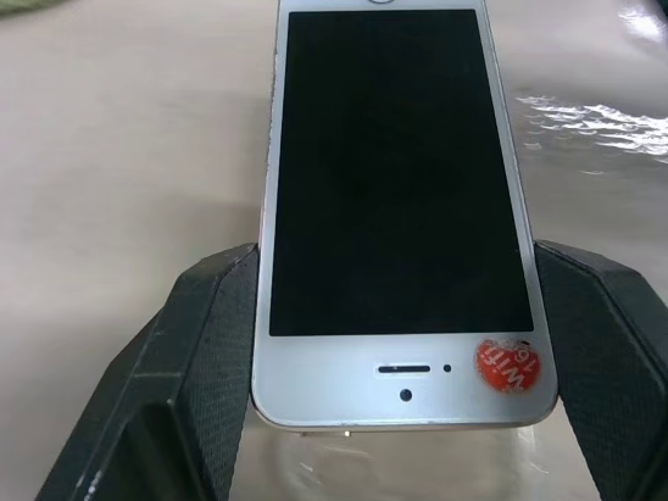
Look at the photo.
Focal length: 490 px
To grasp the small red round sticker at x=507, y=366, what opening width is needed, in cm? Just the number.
1.2

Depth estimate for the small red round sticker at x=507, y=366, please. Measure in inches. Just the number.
3.6

